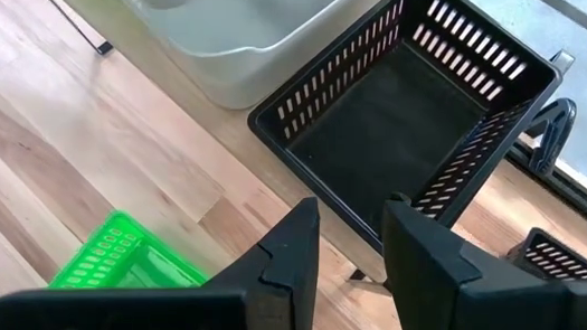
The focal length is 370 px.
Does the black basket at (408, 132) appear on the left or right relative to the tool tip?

Right.

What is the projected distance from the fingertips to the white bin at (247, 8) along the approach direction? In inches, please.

Around 8.3 in.

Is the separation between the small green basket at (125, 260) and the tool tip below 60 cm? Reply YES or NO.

YES.

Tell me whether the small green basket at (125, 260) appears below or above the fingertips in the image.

Below.

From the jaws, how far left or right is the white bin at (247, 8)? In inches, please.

Left 2.6 in.

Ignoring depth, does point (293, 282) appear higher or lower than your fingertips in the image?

Lower.

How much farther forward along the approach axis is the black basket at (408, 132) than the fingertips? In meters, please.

Around 0.140 m.

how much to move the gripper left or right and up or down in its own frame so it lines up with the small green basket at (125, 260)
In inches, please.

Left 7.8 in / down 6.7 in.

